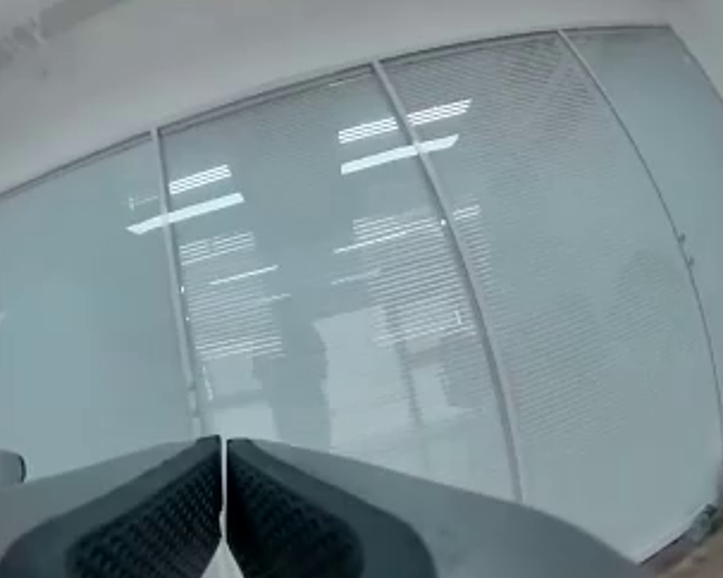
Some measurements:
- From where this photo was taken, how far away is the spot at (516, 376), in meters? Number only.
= 1.287
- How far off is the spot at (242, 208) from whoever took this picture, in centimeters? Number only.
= 131.3
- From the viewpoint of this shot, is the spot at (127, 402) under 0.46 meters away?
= no
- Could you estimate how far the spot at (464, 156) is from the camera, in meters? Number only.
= 1.435
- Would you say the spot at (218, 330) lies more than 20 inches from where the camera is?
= yes
